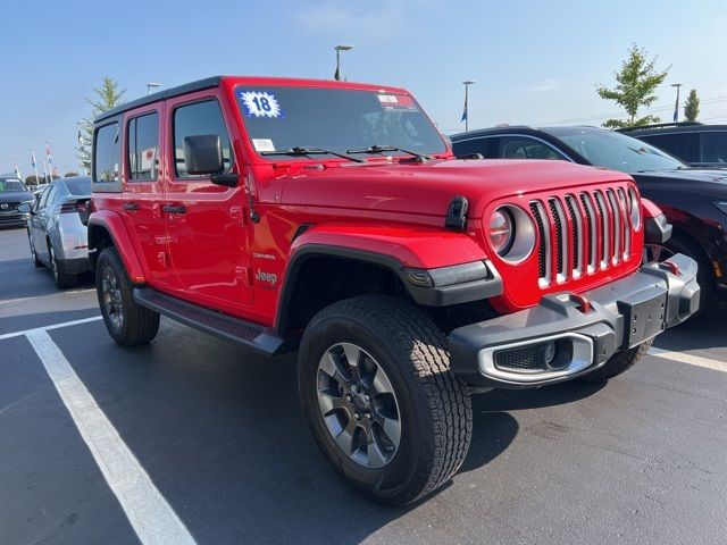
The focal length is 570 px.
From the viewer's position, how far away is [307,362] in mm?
2770

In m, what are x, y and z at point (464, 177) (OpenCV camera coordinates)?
(0.45, -0.42, 2.56)

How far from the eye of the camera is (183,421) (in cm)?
362

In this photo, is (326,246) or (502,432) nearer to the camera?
(326,246)

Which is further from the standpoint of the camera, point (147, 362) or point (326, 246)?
point (147, 362)

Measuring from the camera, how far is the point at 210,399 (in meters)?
3.96

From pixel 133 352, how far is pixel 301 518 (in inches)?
125

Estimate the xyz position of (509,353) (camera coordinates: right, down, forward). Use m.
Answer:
(0.56, 0.31, 2.21)

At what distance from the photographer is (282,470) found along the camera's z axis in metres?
2.96

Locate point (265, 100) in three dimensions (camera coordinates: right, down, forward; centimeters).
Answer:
(-60, -105, 350)

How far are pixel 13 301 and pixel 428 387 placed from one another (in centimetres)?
731

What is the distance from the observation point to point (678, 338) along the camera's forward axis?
15.3ft

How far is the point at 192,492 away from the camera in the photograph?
2793mm

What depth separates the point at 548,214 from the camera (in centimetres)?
253

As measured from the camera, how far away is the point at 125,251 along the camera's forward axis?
4719 mm

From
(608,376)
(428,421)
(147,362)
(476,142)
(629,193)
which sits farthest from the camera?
(476,142)

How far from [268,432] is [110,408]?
1.25 meters

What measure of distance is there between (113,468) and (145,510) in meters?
0.53

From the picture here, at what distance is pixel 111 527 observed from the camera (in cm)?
255

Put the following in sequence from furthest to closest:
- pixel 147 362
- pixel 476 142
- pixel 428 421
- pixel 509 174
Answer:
pixel 476 142
pixel 147 362
pixel 509 174
pixel 428 421

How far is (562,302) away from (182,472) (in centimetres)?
208

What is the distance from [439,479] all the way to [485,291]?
824mm

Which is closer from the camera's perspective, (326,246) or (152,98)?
(326,246)
